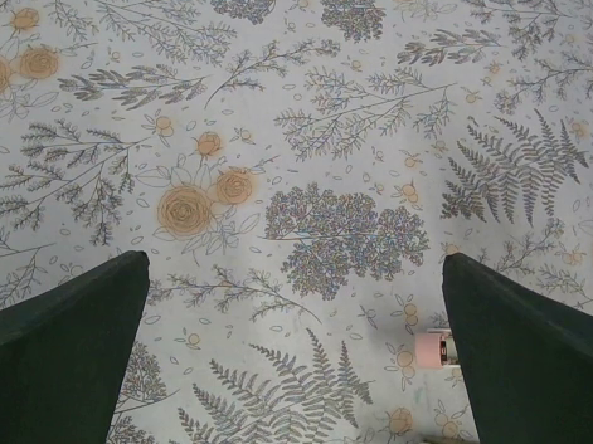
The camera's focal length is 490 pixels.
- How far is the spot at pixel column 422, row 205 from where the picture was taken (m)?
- Close to 0.398 m.
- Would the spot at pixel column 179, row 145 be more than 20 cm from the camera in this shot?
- yes
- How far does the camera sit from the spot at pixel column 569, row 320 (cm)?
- That's 9.2 cm.
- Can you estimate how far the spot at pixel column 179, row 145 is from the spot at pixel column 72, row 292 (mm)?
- roughly 279 mm
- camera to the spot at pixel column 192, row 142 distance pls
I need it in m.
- 0.376 m.
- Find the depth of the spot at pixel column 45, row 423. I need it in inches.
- About 3.7 in from the camera.
